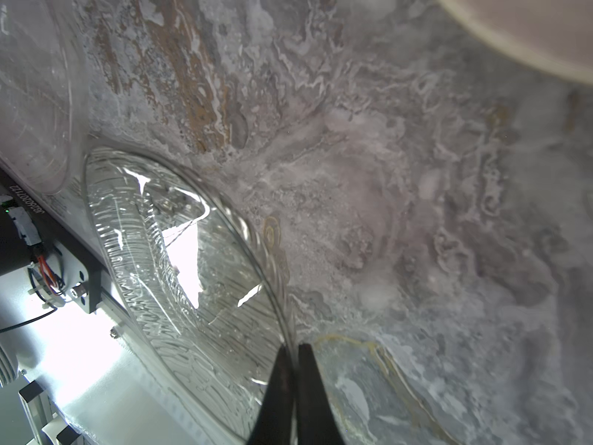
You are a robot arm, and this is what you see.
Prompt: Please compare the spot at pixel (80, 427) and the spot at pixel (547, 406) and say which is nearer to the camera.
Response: The spot at pixel (547, 406).

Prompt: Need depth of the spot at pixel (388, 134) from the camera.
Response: 90 mm.

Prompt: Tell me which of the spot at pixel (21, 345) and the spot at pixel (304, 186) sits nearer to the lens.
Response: The spot at pixel (304, 186).

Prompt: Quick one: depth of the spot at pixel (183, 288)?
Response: 169 mm.

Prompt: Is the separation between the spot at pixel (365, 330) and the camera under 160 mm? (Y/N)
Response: Y.

